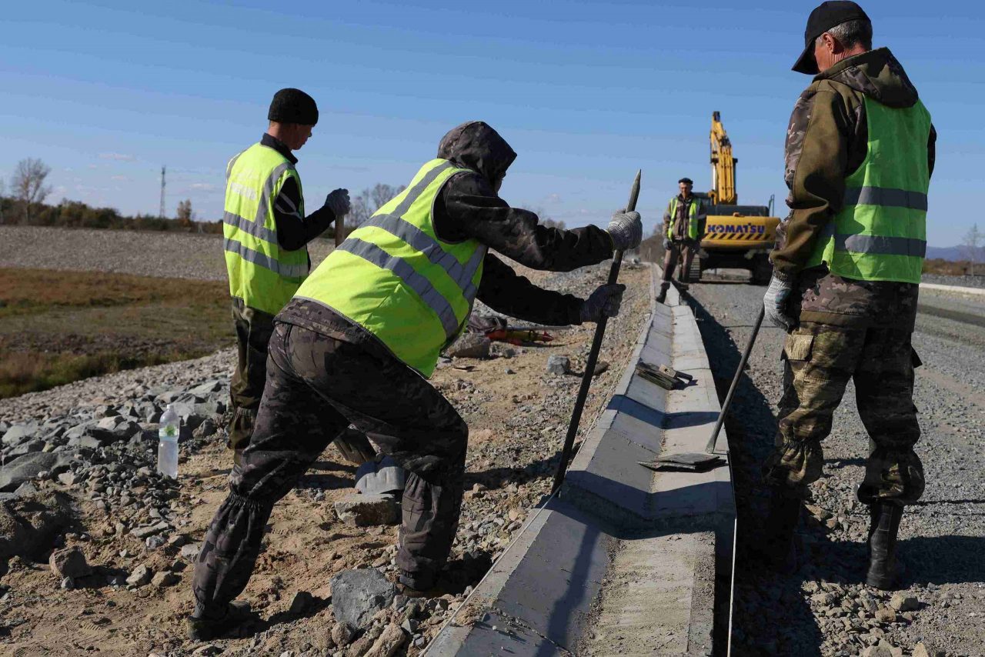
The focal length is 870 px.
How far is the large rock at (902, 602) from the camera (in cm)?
326.0
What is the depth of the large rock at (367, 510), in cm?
429.3
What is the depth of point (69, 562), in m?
3.816
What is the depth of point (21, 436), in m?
7.305
